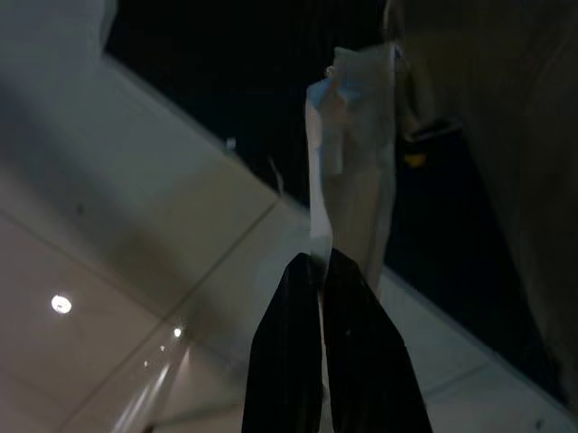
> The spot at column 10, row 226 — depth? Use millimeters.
Roughly 842 millimeters
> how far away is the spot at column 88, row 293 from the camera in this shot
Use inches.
Roughly 34.8 inches
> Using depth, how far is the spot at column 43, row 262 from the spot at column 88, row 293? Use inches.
Roughly 4.8 inches
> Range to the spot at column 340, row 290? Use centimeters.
Roughly 8.4 centimeters
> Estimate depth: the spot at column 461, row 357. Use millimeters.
Roughly 830 millimeters
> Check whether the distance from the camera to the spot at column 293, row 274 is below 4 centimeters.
Nope
